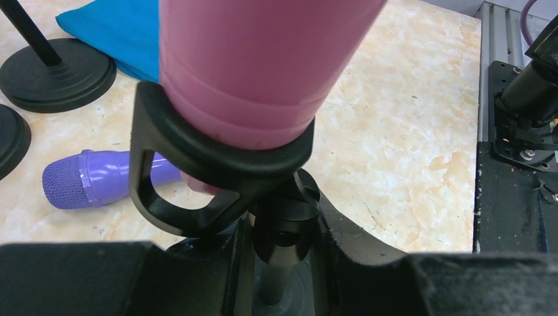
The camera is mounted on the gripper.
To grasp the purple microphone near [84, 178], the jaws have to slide left.
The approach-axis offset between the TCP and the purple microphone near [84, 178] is 5 cm.
